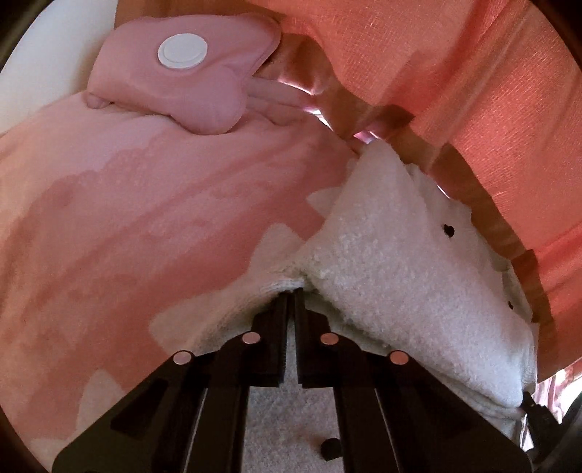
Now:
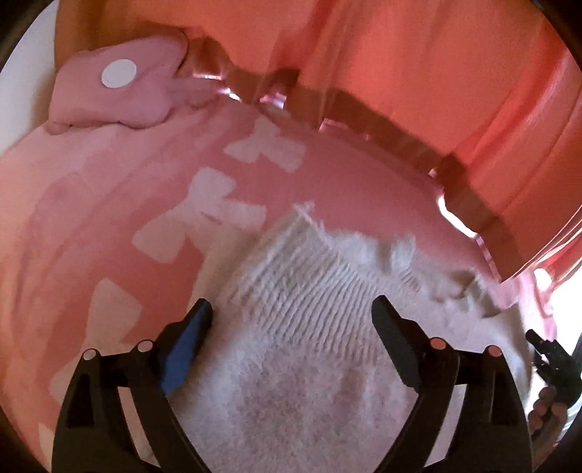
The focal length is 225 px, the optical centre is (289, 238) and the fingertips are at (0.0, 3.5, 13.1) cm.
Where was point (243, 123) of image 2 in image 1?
[336, 166]
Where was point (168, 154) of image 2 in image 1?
[229, 186]
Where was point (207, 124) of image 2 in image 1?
[288, 152]
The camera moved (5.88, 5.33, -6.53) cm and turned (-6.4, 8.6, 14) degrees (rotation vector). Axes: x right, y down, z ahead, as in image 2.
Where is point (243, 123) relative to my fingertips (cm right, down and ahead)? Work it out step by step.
In image 1: (336, 166)
Lens distortion: too large to triangulate
Depth ≈ 28.4 cm
Right of the camera ≈ -6.5 cm
Down from the camera ≈ -16.2 cm
Offset = (right, down, depth) - fingertips = (-6.5, -16.2, 28.4) - (0.0, 3.5, 13.1) = (-6.5, -19.7, 15.3) cm
Would closing now pinch that exact spot? no
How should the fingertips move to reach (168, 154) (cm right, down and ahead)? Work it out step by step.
In image 1: (229, 186)
Lens distortion: too large to triangulate
Depth ≈ 21.0 cm
Right of the camera ≈ -13.4 cm
Down from the camera ≈ -9.3 cm
Offset = (right, down, depth) - fingertips = (-13.4, -9.3, 21.0) - (0.0, 3.5, 13.1) = (-13.4, -12.8, 7.9) cm
Would closing now pinch that exact spot? no
